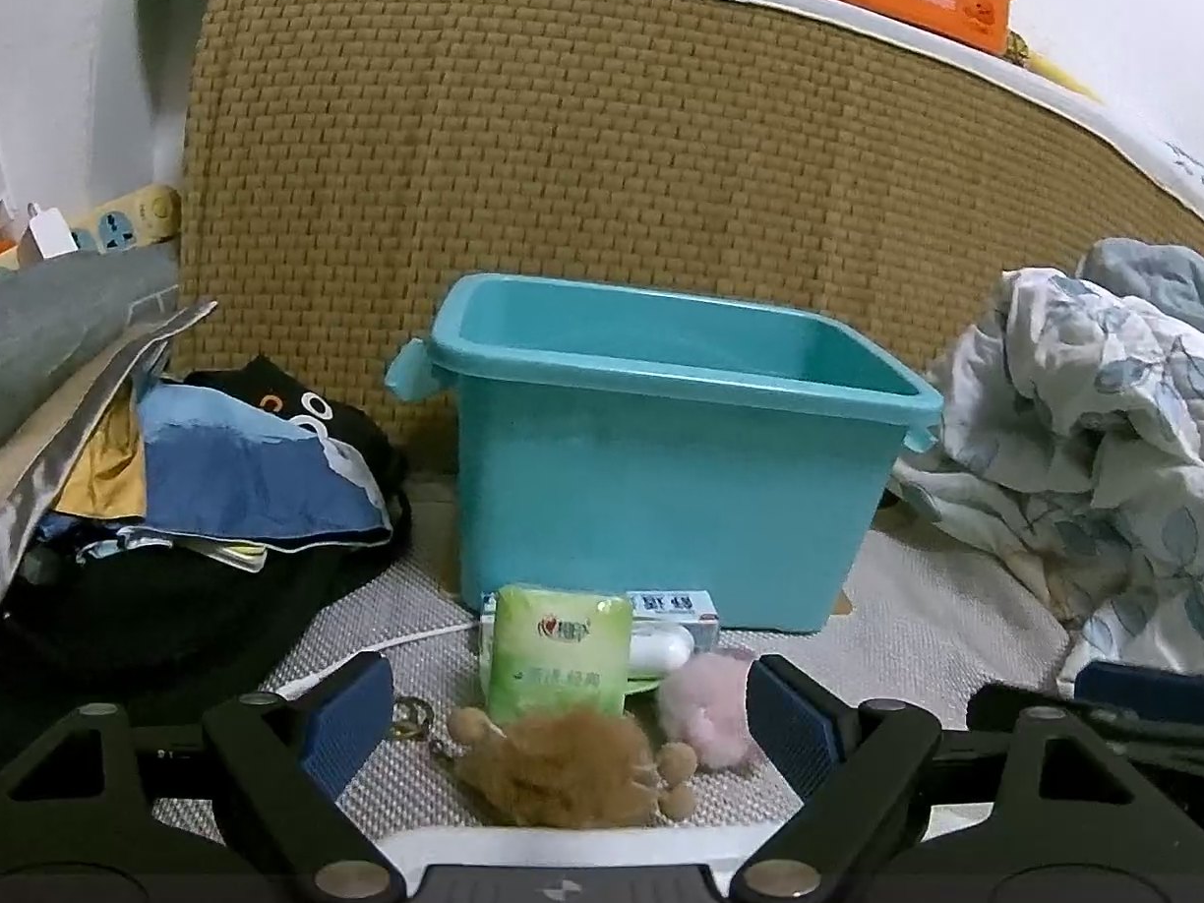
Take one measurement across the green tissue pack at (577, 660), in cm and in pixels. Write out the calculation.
Real span: about 5.4 cm
Edge pixels: (491, 653), (628, 665)
Span in pixels = sqrt((628 - 491)^2 + (665 - 653)^2) = 138 px
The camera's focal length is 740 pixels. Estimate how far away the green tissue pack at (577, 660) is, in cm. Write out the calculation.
Depth = focal length * real span / span in pixels = 740 * 5.4 / 138 = 29.0 cm
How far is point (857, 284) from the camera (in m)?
0.58
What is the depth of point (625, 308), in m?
0.47
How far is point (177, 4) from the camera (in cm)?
56.8
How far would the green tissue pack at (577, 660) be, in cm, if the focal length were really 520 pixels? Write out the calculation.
Depth = focal length * real span / span in pixels = 520 * 5.4 / 138 = 20.3 cm
